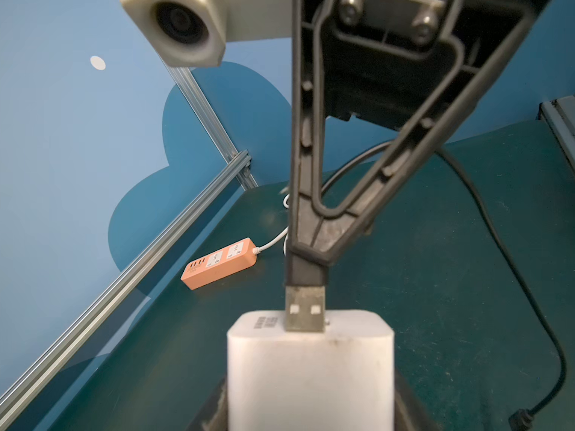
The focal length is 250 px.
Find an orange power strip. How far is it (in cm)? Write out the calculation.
Position in the image: (234, 257)
Edge pixels: (181, 280), (253, 250)
Size in the image = √((253 − 181)² + (280 − 250)²) = 78 px
True size ≈ 15.2 cm
Distance = focal length × true size ÷ size in the image = 250 × 15.2 ÷ 78 = 48.7 cm
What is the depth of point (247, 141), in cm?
70.3
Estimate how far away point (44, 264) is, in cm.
42.9
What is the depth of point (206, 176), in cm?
68.1
